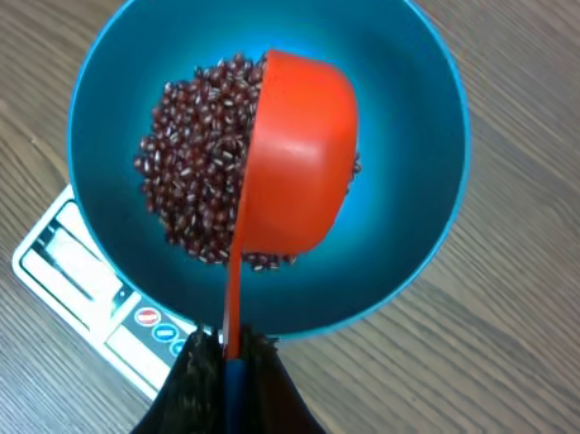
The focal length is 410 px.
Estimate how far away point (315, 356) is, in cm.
26.2
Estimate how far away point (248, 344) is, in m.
0.084
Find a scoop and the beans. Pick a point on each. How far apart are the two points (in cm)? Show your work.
Scoop: pixel (302, 143), depth ~ 10.3 cm
Beans: pixel (191, 186), depth ~ 21.2 cm
Difference across the image ~ 4.1 cm
Depth difference = 21.2 - 10.3 = 10.9 cm
Distance = sqrt(difference across the image**2 + depth difference**2) = sqrt(4.1**2 + 10.9**2) = 11.6 cm
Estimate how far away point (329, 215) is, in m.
0.112
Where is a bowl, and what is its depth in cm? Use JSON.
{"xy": [404, 93], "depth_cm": 19.9}
